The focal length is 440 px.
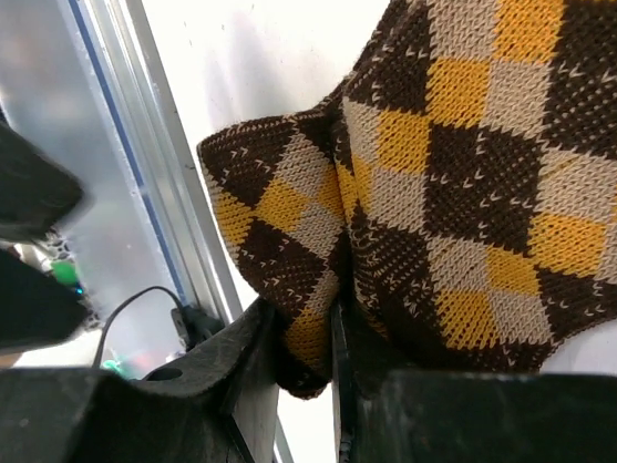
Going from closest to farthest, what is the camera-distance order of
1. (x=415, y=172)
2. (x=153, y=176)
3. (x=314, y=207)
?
(x=415, y=172) → (x=314, y=207) → (x=153, y=176)

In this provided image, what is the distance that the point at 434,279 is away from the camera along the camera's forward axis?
0.100 metres

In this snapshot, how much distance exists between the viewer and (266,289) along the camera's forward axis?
0.119 m

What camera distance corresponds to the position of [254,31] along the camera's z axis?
0.485 ft

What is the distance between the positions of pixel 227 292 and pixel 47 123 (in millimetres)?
322

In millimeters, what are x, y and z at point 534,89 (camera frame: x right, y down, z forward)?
(41, -26, 77)

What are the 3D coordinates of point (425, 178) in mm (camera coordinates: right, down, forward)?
(26, -11, 94)

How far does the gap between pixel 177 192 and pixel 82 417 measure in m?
0.227

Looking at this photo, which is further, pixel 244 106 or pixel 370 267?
pixel 244 106

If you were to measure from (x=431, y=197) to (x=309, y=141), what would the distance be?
0.115 feet

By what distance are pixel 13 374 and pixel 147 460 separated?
1.4 centimetres

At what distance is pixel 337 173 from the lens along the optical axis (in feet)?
0.376

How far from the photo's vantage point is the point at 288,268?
117 millimetres

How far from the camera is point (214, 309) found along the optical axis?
27.5 centimetres

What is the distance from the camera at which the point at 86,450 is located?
0.031 m

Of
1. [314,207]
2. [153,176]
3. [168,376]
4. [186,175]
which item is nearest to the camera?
[168,376]

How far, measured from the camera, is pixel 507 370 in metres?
0.097

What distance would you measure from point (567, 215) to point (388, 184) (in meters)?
0.036

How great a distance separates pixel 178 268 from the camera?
0.968ft

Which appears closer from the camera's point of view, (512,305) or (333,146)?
(512,305)

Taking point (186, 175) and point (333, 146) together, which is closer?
point (333, 146)

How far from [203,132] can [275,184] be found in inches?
4.05

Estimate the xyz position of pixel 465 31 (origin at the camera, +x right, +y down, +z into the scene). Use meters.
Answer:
(0.030, -0.038, 0.082)
